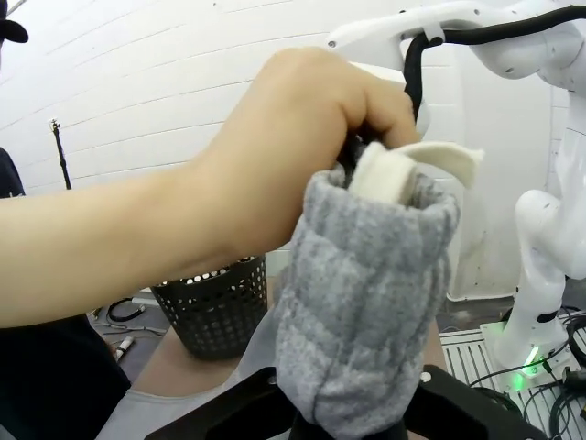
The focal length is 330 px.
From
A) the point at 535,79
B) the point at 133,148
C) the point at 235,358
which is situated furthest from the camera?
the point at 133,148

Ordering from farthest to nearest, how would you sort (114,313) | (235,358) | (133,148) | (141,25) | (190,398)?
(114,313), (133,148), (141,25), (235,358), (190,398)

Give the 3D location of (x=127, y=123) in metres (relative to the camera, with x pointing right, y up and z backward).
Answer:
(-0.968, 0.592, -1.711)

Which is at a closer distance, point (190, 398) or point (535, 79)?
point (190, 398)

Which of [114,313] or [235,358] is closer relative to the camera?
[235,358]

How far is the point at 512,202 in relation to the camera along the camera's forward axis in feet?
4.981

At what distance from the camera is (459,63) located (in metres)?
1.316

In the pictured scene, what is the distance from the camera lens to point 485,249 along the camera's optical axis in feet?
5.414

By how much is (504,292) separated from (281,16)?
2.013 metres

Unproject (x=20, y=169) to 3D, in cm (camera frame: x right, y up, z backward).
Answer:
(-219.1, 44.4, -198.3)

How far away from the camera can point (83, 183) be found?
1.937m

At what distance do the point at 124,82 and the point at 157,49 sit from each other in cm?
28.7

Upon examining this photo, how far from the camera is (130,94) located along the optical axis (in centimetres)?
164.0

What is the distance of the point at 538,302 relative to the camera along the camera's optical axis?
526 millimetres

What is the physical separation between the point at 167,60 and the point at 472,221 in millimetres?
1864

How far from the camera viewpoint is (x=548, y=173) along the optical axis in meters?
1.414

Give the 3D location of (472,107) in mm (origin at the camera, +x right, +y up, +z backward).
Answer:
(879, 572, -1386)

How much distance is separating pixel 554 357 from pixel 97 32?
249.0 centimetres

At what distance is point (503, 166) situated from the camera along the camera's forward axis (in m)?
1.459

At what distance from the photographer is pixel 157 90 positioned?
5.280 feet

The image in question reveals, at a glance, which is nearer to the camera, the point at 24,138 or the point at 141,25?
the point at 141,25

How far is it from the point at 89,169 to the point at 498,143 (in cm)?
244.0

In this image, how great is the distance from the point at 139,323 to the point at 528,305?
2.224 metres
